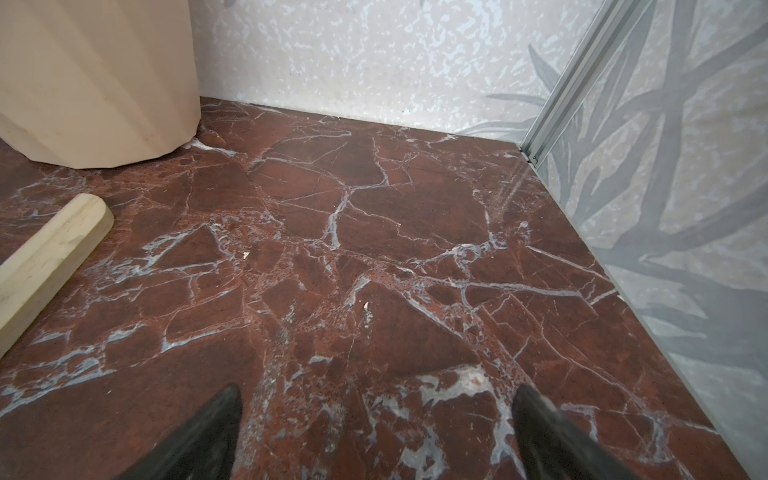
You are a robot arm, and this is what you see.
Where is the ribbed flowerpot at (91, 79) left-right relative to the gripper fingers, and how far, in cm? About 20.4 cm left, I think.
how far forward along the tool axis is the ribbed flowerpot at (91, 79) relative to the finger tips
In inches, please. About 6.1 in, forward only.
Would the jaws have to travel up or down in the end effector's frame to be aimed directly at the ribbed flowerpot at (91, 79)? It's up in the gripper's frame.
